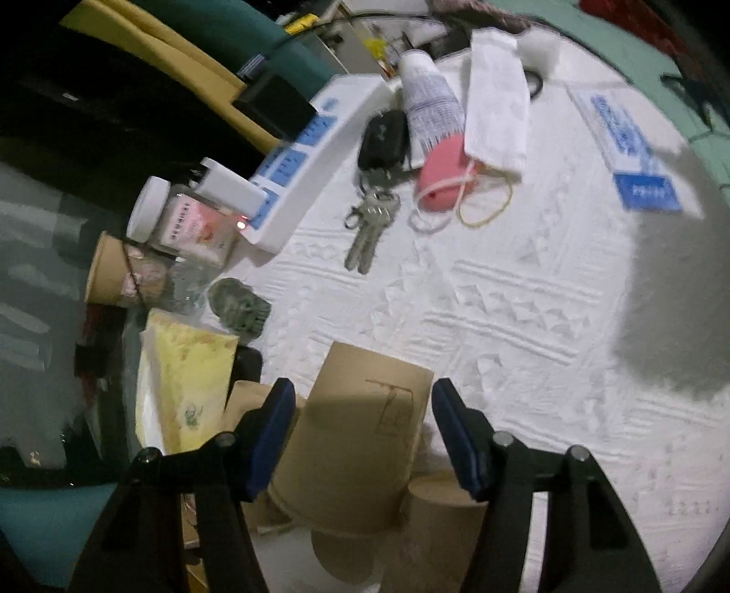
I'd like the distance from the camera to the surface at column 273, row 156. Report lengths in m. Roughly 0.227 meters from the viewpoint.
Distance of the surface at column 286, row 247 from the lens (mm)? 230 millimeters or so.
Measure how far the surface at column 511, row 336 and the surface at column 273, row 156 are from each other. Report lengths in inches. Around 9.7 inches.
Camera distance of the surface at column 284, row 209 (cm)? The camera is 21.1 centimeters from the surface at column 284, row 209.
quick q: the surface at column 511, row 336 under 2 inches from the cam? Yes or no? No
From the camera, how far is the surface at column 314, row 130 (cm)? 20.4 centimeters.
